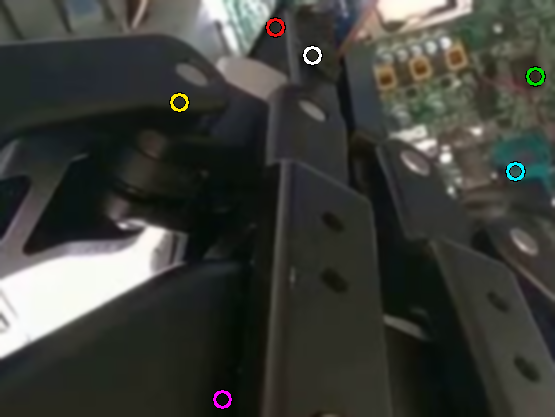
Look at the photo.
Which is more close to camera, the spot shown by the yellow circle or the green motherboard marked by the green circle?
The spot shown by the yellow circle
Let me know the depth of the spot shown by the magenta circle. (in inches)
2.9 in
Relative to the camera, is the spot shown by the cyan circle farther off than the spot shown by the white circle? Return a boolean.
True
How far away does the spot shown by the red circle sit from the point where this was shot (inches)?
5.9 in
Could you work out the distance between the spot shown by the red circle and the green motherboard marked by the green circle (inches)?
11.4 in
